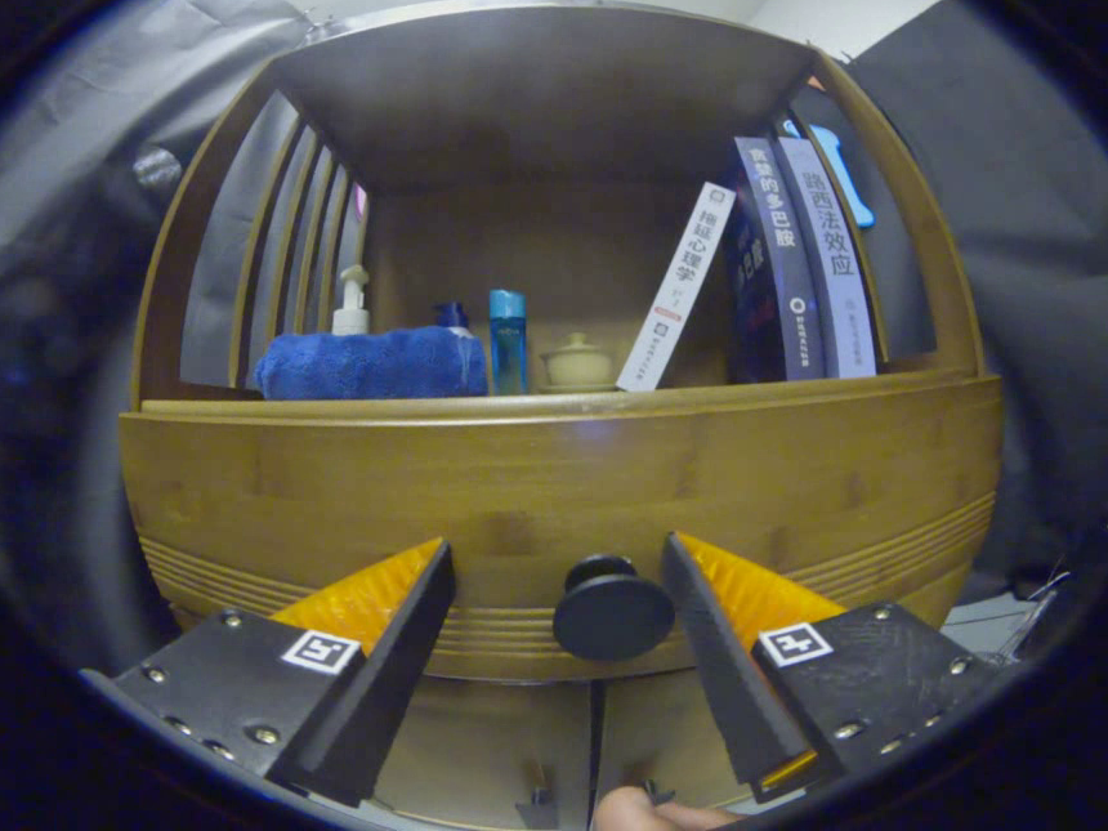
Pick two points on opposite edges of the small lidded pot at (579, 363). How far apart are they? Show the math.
Real size ≈ 6.9 cm
Edges: (545, 362), (612, 362)
Apparent size = 612 - 545 = 67 px
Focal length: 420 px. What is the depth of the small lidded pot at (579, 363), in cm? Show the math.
Depth = focal length * real size / apparent size = 420 * 6.9 / 67 = 43.3 cm
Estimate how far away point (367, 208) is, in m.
0.522
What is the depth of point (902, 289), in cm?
62.9
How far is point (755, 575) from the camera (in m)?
0.108
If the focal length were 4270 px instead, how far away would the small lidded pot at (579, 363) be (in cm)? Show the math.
Depth = focal length * real size / apparent size = 4270 * 6.9 / 67 = 439.7 cm
